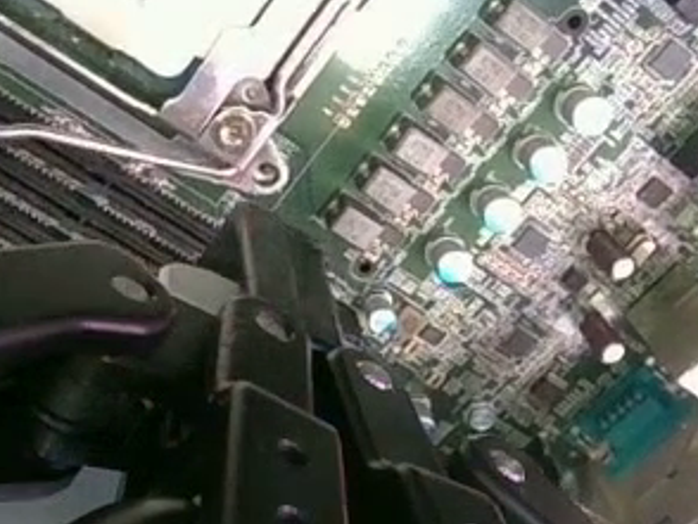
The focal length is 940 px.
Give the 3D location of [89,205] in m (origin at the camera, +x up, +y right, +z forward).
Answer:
(0.013, -0.057, 0.201)

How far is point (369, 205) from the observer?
0.694ft

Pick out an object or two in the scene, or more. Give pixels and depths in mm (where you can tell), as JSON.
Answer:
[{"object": "wire latch lever", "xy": [58, 138]}, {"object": "motherboard", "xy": [559, 195], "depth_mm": 220}]

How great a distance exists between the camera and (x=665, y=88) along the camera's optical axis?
8.35 inches

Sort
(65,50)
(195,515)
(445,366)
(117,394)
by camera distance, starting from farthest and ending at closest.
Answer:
(445,366) → (65,50) → (117,394) → (195,515)

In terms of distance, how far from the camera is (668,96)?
8.39 inches

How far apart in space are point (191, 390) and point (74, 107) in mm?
101

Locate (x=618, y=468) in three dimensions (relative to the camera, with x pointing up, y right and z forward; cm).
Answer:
(-5.2, 6.6, 24.4)

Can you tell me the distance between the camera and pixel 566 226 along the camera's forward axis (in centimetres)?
22.4

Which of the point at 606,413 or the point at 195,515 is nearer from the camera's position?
the point at 195,515

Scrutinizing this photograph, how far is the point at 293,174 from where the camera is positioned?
0.207 metres

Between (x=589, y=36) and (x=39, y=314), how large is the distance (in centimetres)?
14.5

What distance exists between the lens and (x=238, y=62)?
187mm

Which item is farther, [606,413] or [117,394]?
[606,413]

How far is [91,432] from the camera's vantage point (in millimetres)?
106

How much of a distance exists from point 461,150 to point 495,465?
0.103 m

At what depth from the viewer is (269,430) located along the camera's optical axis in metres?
0.094

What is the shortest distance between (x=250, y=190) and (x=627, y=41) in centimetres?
8.3
